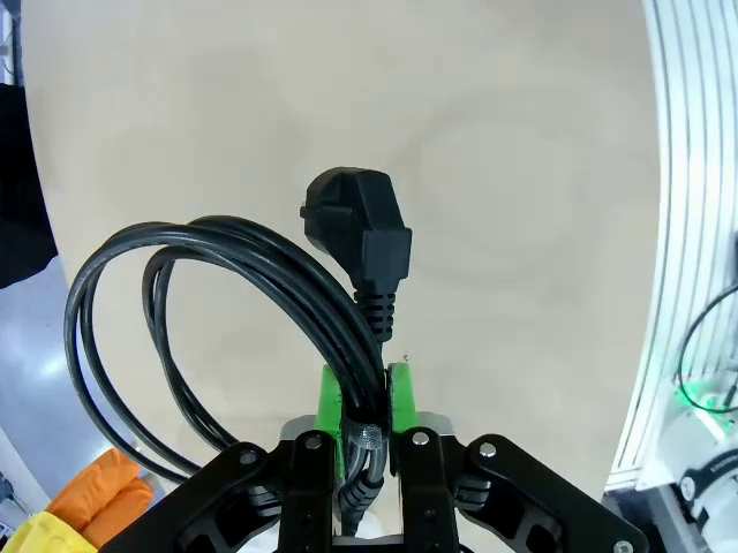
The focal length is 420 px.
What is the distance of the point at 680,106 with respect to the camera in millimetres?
366

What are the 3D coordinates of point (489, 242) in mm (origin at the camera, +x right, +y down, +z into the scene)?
(96, -33, 318)

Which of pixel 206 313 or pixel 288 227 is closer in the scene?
pixel 288 227

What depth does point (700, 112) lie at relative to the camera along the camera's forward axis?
36.2 cm

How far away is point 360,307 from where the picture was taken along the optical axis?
0.14 m

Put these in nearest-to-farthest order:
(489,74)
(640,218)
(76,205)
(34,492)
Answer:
(489,74) → (640,218) → (76,205) → (34,492)

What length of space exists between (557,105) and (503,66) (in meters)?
0.05

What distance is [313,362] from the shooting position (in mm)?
381

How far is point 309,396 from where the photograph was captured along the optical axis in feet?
1.31

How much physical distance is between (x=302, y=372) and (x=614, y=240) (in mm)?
303

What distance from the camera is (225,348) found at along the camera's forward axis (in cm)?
38.9

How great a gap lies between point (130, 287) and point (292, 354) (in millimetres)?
181

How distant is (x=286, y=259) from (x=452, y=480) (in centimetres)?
7.8

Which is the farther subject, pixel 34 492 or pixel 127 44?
pixel 34 492

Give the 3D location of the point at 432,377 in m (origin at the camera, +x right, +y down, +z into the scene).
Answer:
(0.060, 0.085, 0.372)

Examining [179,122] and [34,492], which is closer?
[179,122]

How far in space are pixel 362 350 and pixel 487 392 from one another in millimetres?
277

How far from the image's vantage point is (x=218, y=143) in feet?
1.03

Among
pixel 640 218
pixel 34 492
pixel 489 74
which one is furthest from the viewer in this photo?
pixel 34 492

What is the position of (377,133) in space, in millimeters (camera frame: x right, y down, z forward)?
(8, -112, 296)

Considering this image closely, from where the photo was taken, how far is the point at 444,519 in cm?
7.7

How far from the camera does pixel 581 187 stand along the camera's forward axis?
291 mm

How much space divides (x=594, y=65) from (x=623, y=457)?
2.028 ft
